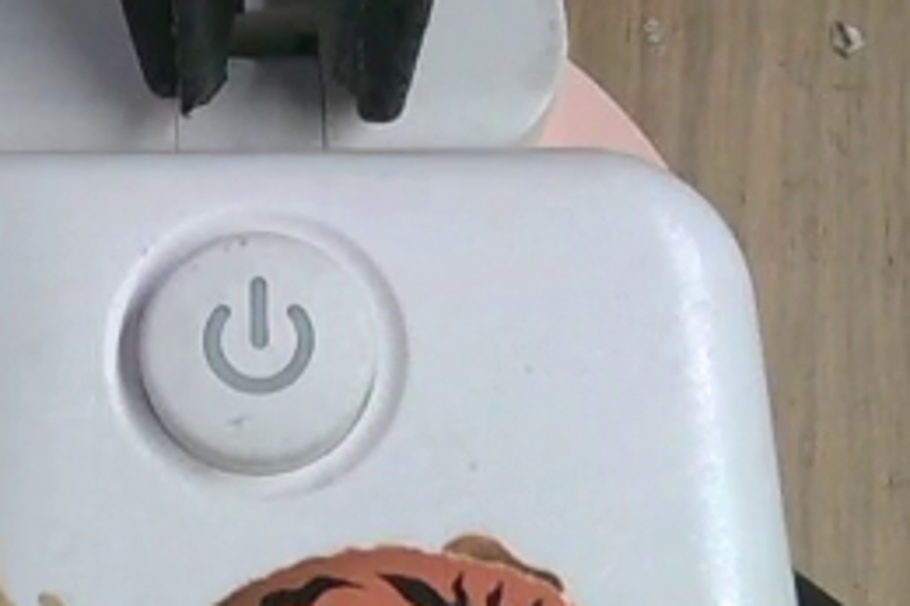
### Give me the range from the camera to the power button near (x=257, y=334). Measure in m. Roughly is fine.
0.07m

### Verify: width of the power button near (x=257, y=334) > 0.03m? (Y/N)
N

